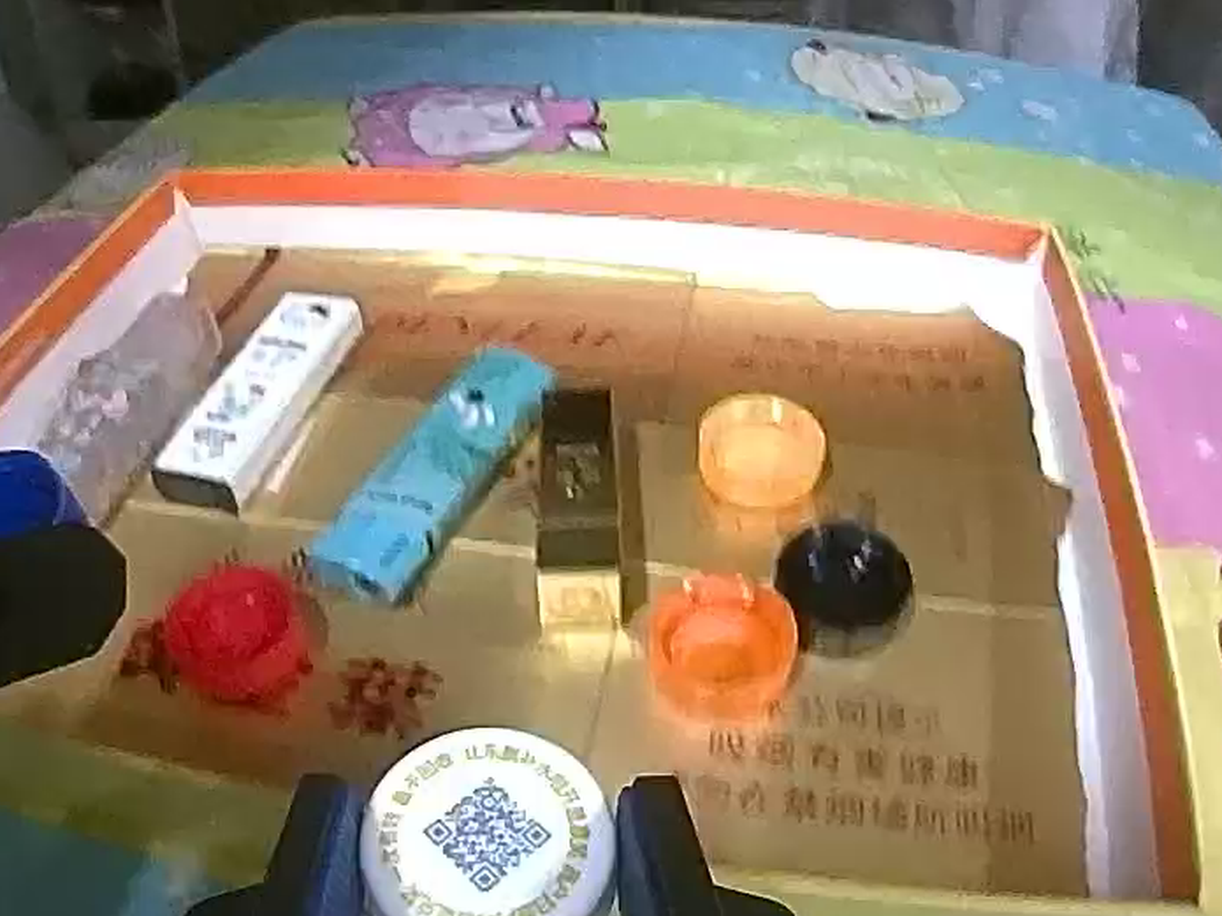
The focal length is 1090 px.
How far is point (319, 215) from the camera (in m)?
0.360
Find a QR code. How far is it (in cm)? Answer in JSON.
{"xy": [482, 832], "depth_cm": 11.9}
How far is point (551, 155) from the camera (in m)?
0.423
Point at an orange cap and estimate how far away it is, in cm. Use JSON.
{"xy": [716, 642], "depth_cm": 22.0}
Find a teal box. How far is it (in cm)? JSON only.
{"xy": [394, 523], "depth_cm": 24.5}
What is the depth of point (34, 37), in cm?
194.6
